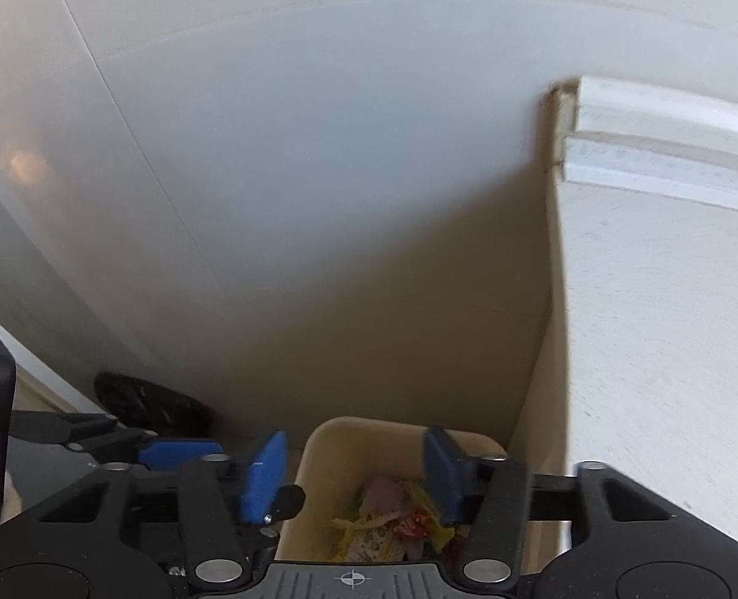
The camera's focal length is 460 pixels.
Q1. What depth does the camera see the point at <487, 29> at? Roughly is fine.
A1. 26 cm.

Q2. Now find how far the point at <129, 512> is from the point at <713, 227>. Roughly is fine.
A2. 36 cm.

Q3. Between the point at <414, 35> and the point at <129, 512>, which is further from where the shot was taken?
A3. The point at <414, 35>.

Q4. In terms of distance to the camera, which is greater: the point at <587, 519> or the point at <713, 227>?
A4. The point at <713, 227>.

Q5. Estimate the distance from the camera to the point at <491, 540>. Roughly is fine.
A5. 6 cm.

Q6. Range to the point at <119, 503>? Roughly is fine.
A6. 7 cm.

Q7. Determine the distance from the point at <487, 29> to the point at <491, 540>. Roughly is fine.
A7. 30 cm.

